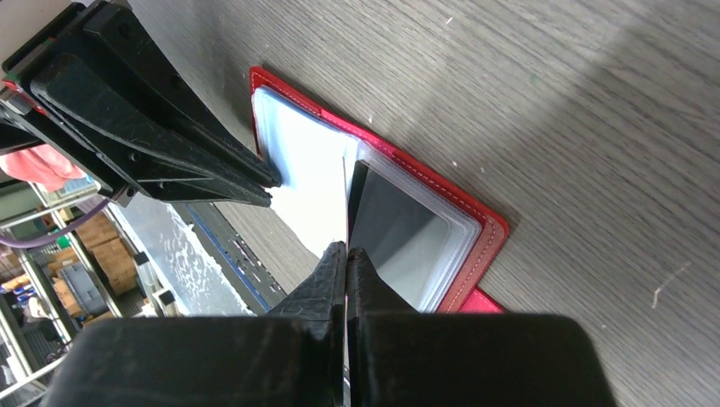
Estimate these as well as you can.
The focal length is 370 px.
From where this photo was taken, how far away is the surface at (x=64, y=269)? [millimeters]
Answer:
3301 mm
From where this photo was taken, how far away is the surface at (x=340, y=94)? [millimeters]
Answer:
172 mm
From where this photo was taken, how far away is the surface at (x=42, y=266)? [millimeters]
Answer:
3486 mm
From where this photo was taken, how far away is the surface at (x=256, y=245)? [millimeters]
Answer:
331 mm
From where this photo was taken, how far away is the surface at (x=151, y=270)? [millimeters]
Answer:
843 mm
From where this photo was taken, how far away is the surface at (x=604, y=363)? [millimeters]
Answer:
135 mm
